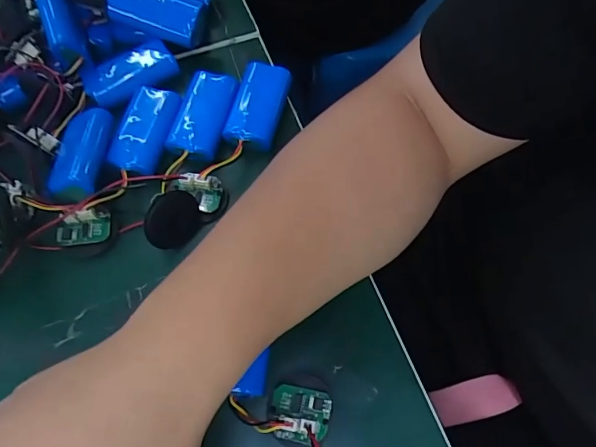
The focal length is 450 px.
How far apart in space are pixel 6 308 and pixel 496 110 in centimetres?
31.5

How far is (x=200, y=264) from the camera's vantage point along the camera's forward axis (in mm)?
219

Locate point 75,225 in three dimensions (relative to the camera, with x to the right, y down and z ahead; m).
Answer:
(-0.143, 0.001, 0.293)

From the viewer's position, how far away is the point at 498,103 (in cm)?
23.8

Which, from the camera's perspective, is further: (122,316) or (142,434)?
(122,316)

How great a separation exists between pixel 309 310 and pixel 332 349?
0.154ft

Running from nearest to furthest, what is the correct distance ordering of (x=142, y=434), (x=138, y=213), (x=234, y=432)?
(x=142, y=434), (x=234, y=432), (x=138, y=213)

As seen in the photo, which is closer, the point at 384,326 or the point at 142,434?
the point at 142,434

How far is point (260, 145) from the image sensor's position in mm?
317

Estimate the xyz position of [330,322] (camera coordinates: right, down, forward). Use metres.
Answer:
(0.020, 0.061, 0.273)

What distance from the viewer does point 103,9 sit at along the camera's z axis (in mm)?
342

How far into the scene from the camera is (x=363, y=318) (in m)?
0.275

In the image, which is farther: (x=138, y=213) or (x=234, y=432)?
(x=138, y=213)

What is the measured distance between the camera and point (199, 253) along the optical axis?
0.735 feet

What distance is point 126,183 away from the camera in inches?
11.28

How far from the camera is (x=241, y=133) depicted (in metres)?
0.315

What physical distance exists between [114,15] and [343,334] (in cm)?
28.8

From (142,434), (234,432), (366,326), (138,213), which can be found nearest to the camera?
(142,434)

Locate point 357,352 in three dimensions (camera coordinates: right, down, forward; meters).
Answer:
(0.036, 0.078, 0.270)

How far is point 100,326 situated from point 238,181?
134 millimetres

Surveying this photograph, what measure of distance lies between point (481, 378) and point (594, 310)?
0.119 m

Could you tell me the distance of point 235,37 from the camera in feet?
1.215

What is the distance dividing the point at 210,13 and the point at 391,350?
30.7 centimetres
